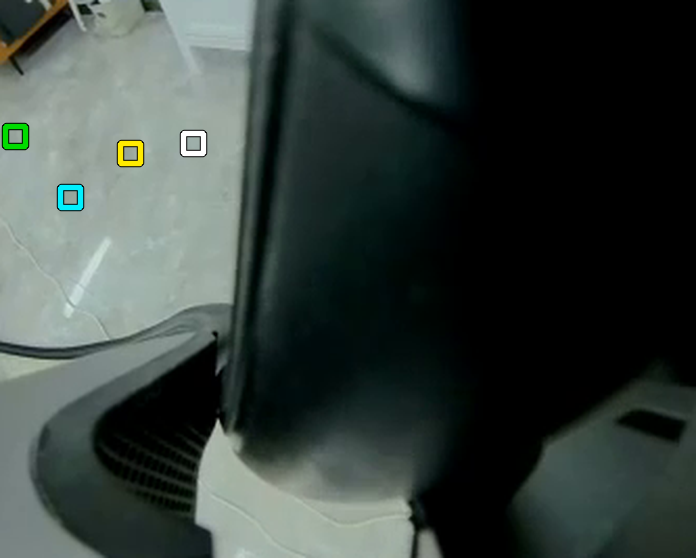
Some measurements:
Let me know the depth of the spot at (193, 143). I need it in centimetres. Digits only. 90.9
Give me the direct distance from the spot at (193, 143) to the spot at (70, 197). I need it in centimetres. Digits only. 52.7
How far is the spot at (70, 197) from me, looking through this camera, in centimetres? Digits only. 85.1
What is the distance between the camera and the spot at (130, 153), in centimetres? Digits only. 89.6
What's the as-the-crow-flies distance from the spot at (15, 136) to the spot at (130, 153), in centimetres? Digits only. 83.3
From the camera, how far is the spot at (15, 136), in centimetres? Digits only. 90.1
